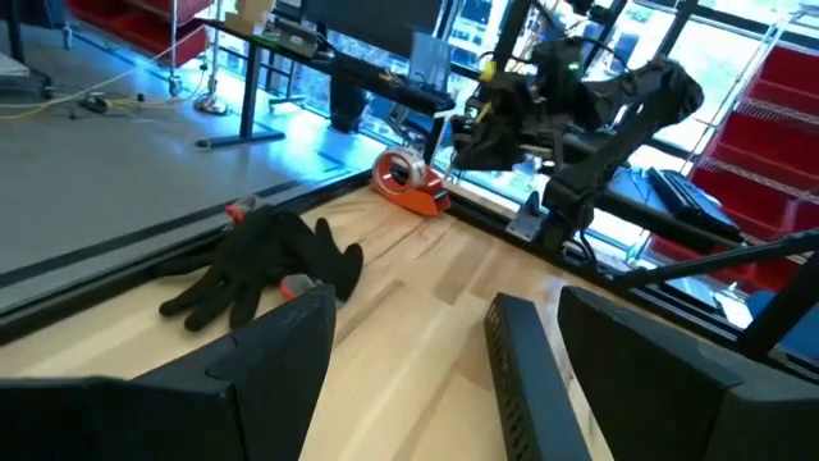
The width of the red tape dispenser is 9.2 centimeters.
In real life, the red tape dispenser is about 15.8 centimeters long.
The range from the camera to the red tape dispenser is 76.3 centimeters.
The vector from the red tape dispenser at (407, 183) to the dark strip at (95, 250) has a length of 143.0 centimeters.
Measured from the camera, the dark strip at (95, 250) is 154.4 centimeters away.
